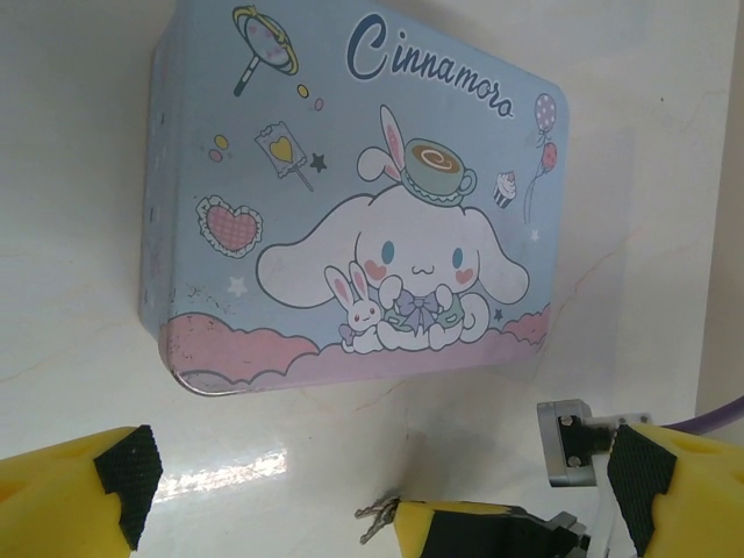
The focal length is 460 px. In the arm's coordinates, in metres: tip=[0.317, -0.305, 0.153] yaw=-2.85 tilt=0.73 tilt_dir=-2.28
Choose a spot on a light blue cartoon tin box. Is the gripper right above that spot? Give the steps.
Light blue cartoon tin box: at (349, 198)
Going straight down, the gripper lands at: (263, 380)
Gap right in the image ≈ 0.032 m
Gap up in the image ≈ 0.057 m
Image right, in the arm's axes = (cos(yaw), sin(yaw)) = (cos(-2.85), sin(-2.85)) = (-0.958, -0.287)
Image up, in the arm's axes = (-sin(yaw), cos(yaw)) = (0.287, -0.958)
Move = gap right · image right + gap up · image up = 0.032 · (-0.958, -0.287) + 0.057 · (0.287, -0.958) = (-0.014, -0.064) m
New position = tip + move = (0.317, -0.305) + (-0.014, -0.064) = (0.303, -0.369) m
Length of the move = √((-0.014)² + (-0.064)²) = 0.066 m
Lined up (within 0.02 m)? 0.066 ≥ 0.02, so no
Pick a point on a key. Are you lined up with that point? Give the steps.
Key: at (378, 519)
Going straight down, the gripper lands at: (263, 380)
Gap right in the image ≈ 0.100 m
Gap up in the image ≈ -0.122 m
Image right, in the arm's axes = (cos(yaw), sin(yaw)) = (cos(-2.85), sin(-2.85)) = (-0.958, -0.287)
Image up, in the arm's axes = (-sin(yaw), cos(yaw)) = (0.287, -0.958)
Move = gap right · image right + gap up · image up = 0.100 · (-0.958, -0.287) + (-0.122) · (0.287, -0.958) = (-0.131, 0.088) m
New position = tip + move = (0.317, -0.305) + (-0.131, 0.088) = (0.186, -0.217) m
Length of the move = √((-0.131)² + 0.088²) = 0.158 m
Lined up (within 0.02 m)? 0.158 ≥ 0.02, so no
